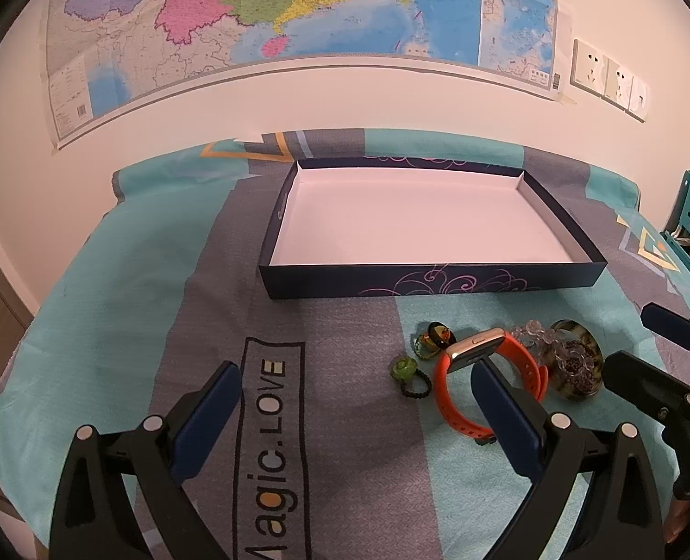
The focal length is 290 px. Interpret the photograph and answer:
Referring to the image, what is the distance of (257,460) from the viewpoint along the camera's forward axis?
0.123m

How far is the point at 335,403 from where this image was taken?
14.8cm

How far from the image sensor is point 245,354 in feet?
0.558

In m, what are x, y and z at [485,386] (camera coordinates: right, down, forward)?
(0.053, 0.040, 0.093)

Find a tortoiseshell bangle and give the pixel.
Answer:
[594,353]

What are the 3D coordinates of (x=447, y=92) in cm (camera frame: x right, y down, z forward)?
(14.1, -26.6, 31.9)

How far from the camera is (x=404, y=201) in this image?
29.1 centimetres

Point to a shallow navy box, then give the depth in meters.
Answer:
(428, 288), 0.196 meters

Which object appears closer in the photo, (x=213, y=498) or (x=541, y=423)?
(x=541, y=423)

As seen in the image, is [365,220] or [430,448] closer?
[430,448]

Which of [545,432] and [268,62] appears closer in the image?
[545,432]

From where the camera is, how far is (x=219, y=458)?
0.400 feet

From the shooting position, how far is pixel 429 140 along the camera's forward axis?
1.170 feet

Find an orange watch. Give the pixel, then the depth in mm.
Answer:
[520,353], 147 mm

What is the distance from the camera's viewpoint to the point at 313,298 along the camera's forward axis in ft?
0.665

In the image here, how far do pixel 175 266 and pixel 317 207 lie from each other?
0.153m

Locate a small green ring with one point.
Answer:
[403, 368]

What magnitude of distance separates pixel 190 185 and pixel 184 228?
0.447 ft

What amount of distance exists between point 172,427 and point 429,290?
17.8 cm

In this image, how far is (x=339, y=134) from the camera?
0.357 m

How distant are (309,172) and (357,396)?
260 millimetres
